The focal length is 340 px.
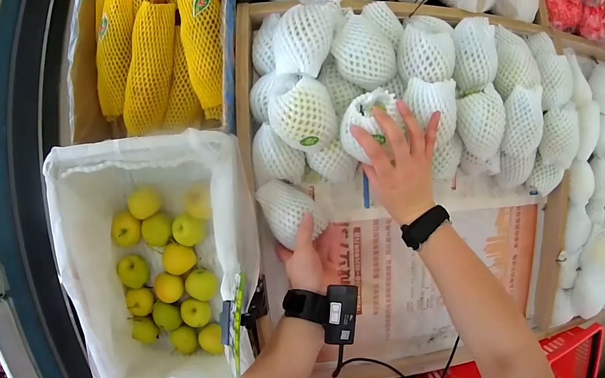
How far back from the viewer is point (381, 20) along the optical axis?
42.7 cm

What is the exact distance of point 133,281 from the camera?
1.913ft

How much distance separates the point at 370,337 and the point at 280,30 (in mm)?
512

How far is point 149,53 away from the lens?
1.411ft

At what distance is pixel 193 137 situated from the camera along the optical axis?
16.01 inches

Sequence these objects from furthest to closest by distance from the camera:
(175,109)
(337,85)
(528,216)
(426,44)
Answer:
(528,216) → (175,109) → (337,85) → (426,44)

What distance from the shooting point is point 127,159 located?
42.0 cm

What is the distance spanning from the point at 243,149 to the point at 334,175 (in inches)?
5.17

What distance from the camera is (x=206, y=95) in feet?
1.505

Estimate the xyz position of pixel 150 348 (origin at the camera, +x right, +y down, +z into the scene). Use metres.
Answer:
(-0.321, 0.322, 0.589)

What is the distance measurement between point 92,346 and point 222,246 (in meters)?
0.317

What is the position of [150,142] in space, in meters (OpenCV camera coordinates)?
(-0.202, -0.061, 0.412)

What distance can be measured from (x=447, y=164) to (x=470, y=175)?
0.303 ft

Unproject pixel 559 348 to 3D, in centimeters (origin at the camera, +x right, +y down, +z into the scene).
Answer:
(54.0, 34.8, 50.6)

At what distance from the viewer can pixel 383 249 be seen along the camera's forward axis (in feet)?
1.773

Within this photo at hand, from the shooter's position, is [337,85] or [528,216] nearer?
[337,85]

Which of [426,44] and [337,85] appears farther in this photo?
[337,85]

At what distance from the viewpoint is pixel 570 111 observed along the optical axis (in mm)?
400

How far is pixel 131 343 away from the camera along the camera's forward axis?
0.564 meters

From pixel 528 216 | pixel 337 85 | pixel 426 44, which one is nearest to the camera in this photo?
pixel 426 44

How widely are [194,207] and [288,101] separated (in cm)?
27.4

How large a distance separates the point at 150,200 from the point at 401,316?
0.508 metres
